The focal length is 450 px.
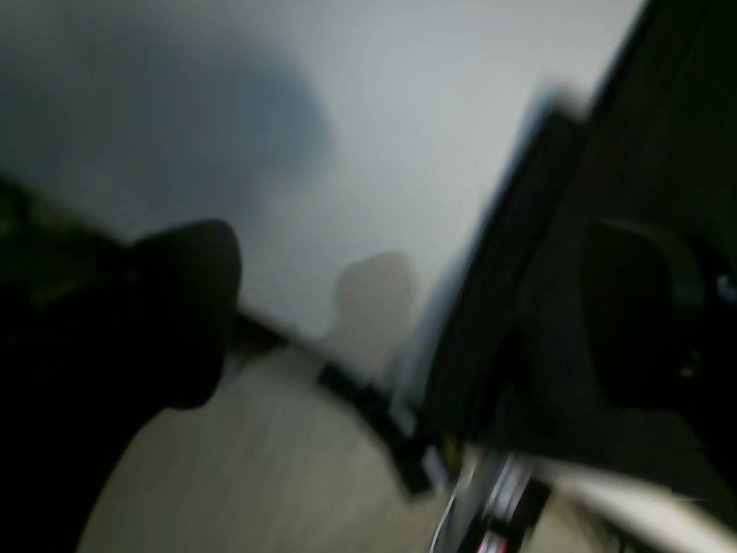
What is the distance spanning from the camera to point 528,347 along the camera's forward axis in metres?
0.193

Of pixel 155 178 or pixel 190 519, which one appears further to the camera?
pixel 190 519

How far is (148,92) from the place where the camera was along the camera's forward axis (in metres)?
0.209

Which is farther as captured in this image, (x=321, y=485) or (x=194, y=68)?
(x=321, y=485)

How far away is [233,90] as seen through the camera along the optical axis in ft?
0.675

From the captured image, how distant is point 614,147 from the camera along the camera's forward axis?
0.185m

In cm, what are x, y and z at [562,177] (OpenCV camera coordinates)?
(8.7, -4.5, 19.1)

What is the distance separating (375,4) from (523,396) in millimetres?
186

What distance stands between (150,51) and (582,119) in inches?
7.63

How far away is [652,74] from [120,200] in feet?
0.802

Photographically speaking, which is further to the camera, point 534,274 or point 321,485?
point 321,485

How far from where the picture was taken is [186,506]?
39.91 inches

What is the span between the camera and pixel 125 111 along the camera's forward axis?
0.689ft

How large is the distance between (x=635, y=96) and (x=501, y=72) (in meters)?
0.061

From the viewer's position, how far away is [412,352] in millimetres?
200

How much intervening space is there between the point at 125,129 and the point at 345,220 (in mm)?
106

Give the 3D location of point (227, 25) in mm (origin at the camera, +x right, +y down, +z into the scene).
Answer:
(-61, -111, 204)

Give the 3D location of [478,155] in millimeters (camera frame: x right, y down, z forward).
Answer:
(49, -54, 193)

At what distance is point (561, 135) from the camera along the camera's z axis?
188 millimetres

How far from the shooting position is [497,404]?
0.199 m

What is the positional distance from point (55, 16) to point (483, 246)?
0.697 feet
